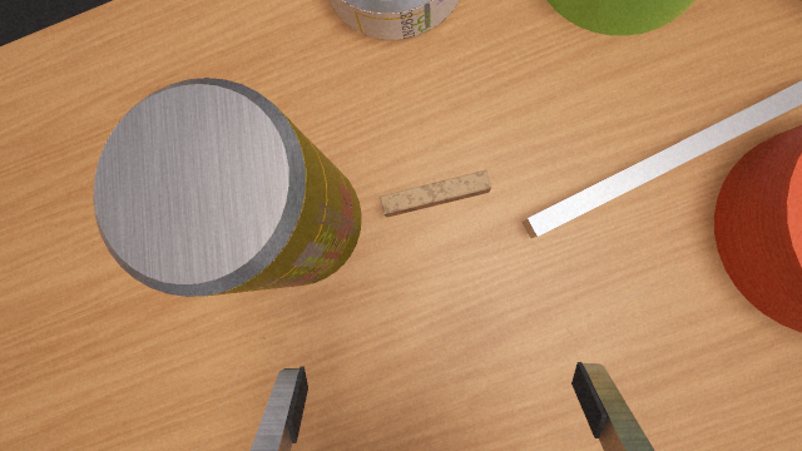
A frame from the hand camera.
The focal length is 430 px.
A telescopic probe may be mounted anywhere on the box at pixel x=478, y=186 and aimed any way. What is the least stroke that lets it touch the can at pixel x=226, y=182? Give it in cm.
Approximately 1.3 cm
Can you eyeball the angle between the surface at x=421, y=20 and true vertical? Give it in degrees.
Approximately 0 deg
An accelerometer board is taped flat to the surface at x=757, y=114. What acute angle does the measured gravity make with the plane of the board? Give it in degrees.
Approximately 90 deg
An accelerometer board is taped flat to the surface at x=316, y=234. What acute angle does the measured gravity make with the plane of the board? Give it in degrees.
Approximately 0 deg
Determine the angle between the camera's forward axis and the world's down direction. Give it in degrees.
Approximately 8 deg
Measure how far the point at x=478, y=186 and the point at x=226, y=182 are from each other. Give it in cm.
Approximately 13.1 cm
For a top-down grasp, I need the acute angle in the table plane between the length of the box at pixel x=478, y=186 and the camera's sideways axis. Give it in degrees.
Approximately 13 deg
